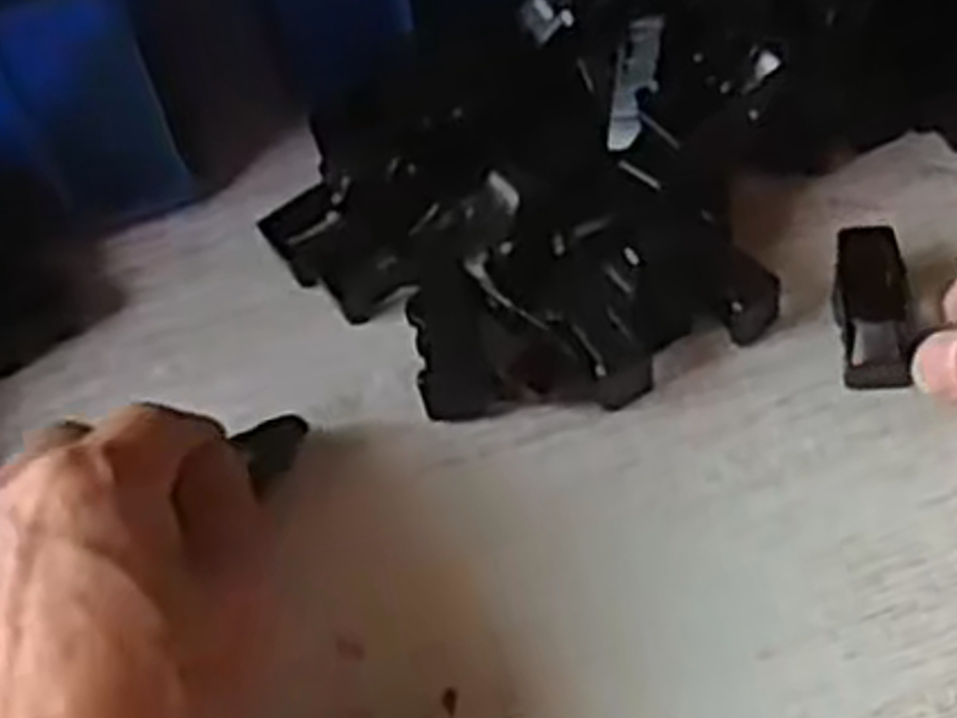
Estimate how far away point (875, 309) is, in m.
0.46
